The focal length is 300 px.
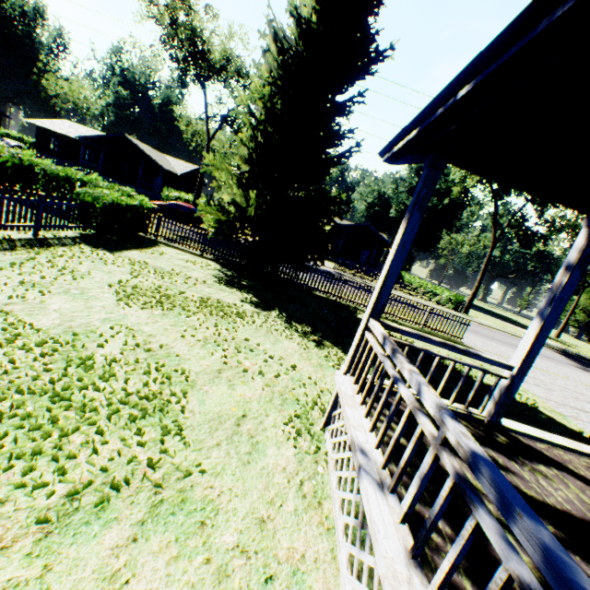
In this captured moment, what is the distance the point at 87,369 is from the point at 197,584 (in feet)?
10.6

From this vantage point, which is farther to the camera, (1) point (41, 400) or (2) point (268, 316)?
(2) point (268, 316)

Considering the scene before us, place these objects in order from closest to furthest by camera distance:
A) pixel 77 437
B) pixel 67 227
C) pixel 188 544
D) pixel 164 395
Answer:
pixel 188 544 < pixel 77 437 < pixel 164 395 < pixel 67 227

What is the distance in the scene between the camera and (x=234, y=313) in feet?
28.4

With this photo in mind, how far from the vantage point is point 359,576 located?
2.91 metres

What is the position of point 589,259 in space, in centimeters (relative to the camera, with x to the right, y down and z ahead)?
(421, -51, 421)

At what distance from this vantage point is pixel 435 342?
181 inches

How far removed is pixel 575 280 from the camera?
428cm

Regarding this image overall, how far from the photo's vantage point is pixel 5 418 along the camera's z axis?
3246 mm

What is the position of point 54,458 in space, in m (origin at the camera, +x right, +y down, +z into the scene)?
(-2.43, 1.66, 2.99)

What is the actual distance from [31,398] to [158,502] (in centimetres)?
213

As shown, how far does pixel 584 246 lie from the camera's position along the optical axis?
13.7 feet

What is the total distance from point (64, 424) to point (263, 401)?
2755 mm

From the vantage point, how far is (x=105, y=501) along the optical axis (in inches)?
110

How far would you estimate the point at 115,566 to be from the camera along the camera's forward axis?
237cm

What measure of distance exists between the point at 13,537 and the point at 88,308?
4703mm

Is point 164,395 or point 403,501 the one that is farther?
point 164,395

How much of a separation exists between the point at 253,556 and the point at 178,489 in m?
1.01

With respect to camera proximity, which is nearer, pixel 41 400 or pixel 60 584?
pixel 60 584

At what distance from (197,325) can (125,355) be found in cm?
218

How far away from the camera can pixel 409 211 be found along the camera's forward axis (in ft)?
13.7

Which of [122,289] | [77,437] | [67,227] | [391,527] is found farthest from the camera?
[67,227]

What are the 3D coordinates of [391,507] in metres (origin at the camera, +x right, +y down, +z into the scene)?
(0.79, 1.74, 2.41)
